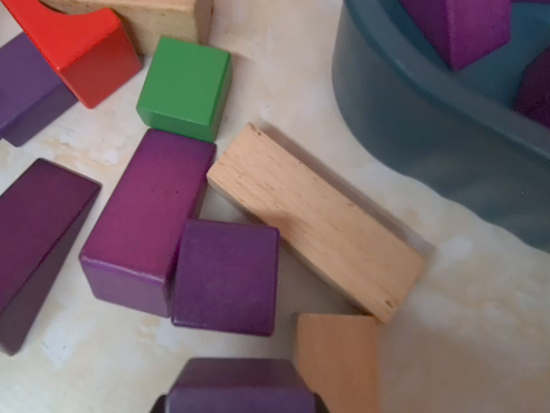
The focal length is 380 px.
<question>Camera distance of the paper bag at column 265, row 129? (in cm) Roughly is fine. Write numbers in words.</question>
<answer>Paper bag not found</answer>
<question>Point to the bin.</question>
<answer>column 453, row 149</answer>
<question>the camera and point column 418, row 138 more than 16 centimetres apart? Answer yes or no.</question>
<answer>No</answer>
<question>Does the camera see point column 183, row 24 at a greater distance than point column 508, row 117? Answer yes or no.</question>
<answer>Yes</answer>
